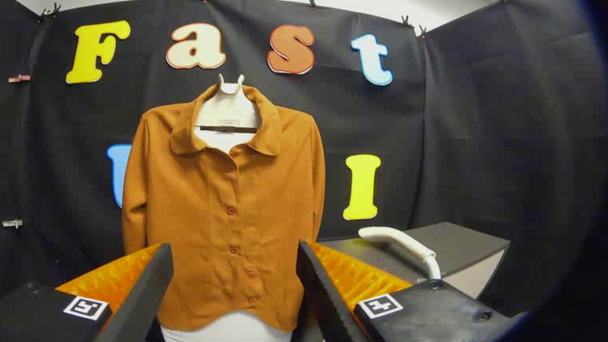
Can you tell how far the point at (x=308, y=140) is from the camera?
about 57.3 centimetres

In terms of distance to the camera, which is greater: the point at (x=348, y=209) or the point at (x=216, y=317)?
the point at (x=348, y=209)

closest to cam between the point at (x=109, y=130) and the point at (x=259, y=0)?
the point at (x=109, y=130)

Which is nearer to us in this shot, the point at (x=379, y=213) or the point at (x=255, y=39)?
the point at (x=255, y=39)

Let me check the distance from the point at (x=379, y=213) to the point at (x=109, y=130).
about 120.1 centimetres

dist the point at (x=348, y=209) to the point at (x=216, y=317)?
about 75.9 centimetres

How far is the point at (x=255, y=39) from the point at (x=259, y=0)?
about 24.9 centimetres

